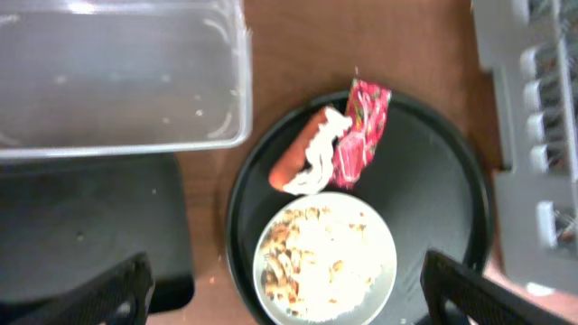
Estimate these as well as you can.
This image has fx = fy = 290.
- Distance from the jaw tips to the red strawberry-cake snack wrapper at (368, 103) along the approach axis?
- 300 mm
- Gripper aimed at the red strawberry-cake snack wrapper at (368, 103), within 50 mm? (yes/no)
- no
